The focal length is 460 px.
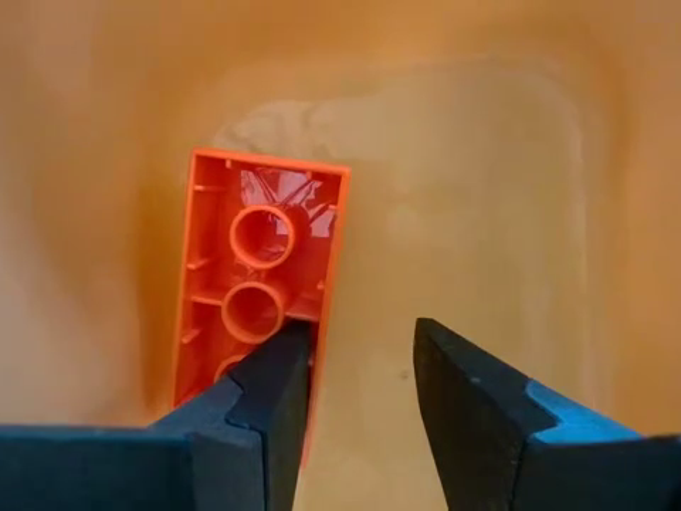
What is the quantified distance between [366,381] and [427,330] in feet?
0.16

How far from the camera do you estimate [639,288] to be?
5.52 inches

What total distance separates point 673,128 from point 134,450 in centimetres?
15.9

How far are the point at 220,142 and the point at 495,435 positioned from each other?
105 mm

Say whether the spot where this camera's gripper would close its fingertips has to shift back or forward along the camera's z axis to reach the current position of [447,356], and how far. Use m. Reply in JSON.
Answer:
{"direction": "back", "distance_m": 0.027}

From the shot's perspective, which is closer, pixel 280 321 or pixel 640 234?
pixel 280 321

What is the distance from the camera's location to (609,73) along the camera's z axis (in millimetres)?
134

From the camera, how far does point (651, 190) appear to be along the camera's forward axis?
137 mm

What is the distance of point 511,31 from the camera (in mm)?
131

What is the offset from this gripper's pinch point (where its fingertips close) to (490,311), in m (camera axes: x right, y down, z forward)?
(0.038, -0.004, 0.027)

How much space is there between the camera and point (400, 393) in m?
0.14

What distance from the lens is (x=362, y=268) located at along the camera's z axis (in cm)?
13.5

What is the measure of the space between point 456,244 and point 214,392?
8.7cm

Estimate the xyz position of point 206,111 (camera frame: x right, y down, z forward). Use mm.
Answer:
(-39, -41, 131)

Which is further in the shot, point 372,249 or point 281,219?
point 372,249

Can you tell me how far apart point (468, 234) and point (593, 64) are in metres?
0.06

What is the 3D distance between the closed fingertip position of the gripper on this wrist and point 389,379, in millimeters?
35

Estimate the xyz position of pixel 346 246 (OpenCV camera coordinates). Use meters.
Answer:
(0.002, -0.003, 0.134)

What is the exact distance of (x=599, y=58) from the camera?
13.3 cm

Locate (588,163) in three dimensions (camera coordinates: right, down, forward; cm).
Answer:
(7.1, -2.6, 13.5)

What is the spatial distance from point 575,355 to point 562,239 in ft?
0.12

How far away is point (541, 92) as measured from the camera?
0.13m

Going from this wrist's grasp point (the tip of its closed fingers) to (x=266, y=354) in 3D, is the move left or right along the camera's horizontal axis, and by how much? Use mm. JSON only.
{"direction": "left", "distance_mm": 19}

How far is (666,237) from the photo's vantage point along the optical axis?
139 millimetres

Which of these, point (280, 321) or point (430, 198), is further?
point (430, 198)
